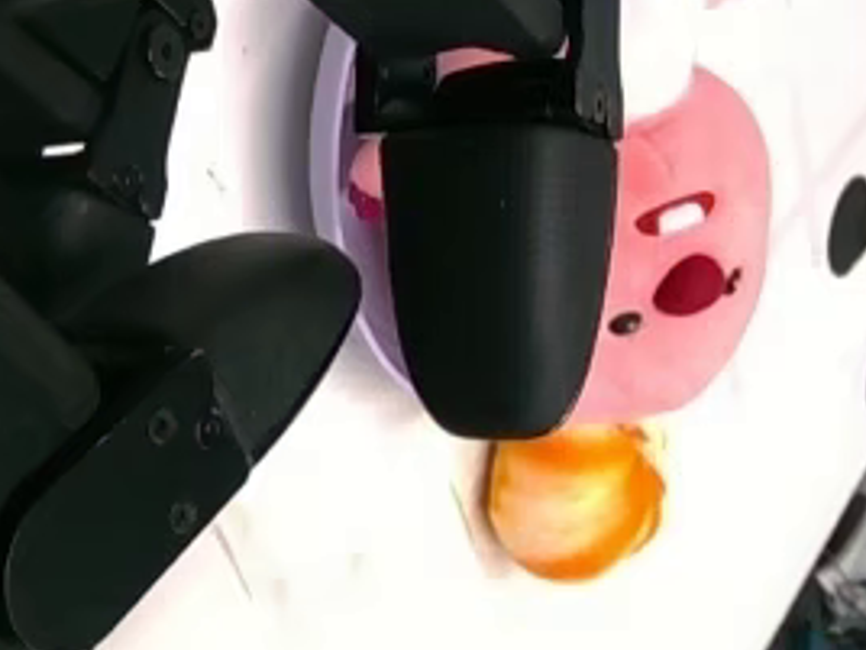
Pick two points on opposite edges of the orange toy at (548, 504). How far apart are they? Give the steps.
Actual span ≈ 7.5 cm
Opposite edges: (479, 504), (664, 504)
Span in the image = 664 - 479 = 185 px
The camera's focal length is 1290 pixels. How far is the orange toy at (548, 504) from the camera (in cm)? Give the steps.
Distance = focal length · actual span / span in the image = 1290 · 7.5 / 185 = 52.3 cm
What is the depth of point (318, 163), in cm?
35.5
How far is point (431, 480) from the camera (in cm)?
47.0
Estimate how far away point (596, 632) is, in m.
0.597
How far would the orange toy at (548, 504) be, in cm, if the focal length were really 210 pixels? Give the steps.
Distance = focal length · actual span / span in the image = 210 · 7.5 / 185 = 8.5 cm
